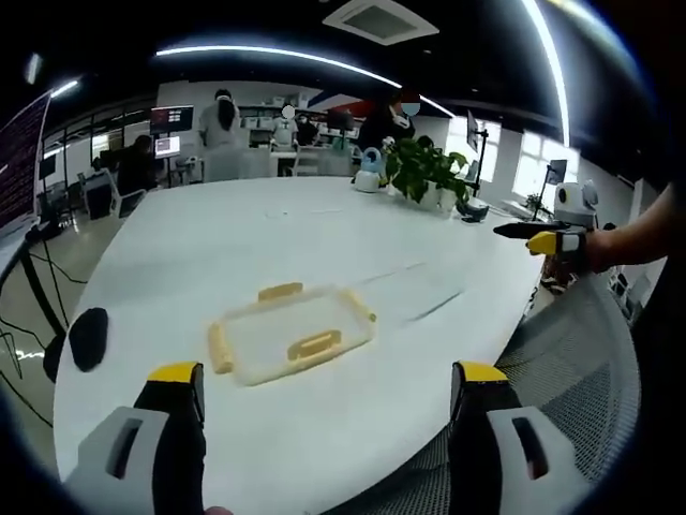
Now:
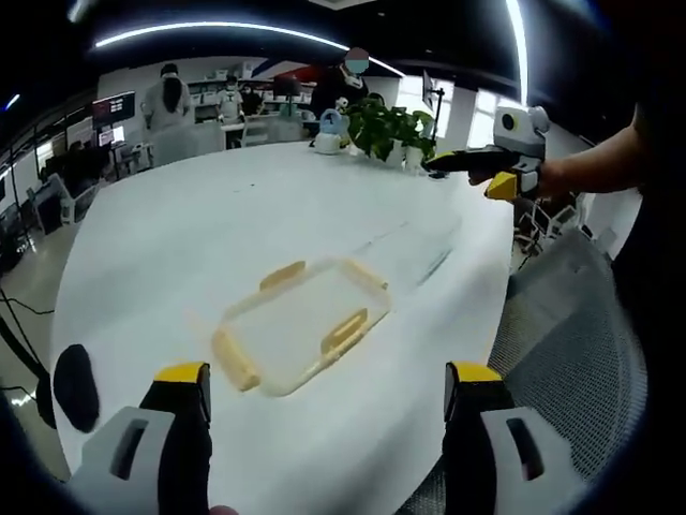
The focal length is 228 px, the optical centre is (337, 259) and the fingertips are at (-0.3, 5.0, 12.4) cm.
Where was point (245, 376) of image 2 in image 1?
[222, 361]
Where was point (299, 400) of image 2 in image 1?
[263, 393]
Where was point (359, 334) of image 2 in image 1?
[331, 352]
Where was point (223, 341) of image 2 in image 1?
[216, 332]
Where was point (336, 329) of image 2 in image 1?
[303, 341]
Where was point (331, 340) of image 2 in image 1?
[299, 349]
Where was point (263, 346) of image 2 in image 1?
[247, 344]
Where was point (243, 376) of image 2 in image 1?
[221, 360]
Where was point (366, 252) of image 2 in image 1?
[366, 285]
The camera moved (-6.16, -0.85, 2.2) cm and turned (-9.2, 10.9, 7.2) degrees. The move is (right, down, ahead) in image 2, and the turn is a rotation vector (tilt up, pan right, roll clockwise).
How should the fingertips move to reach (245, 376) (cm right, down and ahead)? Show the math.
Match in image 1: (222, 361)
Lens distortion: too large to triangulate
Depth ≈ 15.7 cm
Right of the camera ≈ -7.4 cm
Down from the camera ≈ 9.5 cm
Offset = (right, down, depth) - fingertips = (-7.4, 9.5, 15.7) - (-0.3, 5.0, 12.4) = (-7.1, 4.5, 3.3) cm
If I closed now, would that point be between the fingertips? no
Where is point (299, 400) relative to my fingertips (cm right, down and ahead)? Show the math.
Match in image 1: (263, 393)
Lens distortion: too large to triangulate
Depth ≈ 15.8 cm
Right of the camera ≈ -3.1 cm
Down from the camera ≈ 11.5 cm
Offset = (right, down, depth) - fingertips = (-3.1, 11.5, 15.8) - (-0.3, 5.0, 12.4) = (-2.8, 6.5, 3.4) cm
If I closed now, would that point be between the fingertips? no
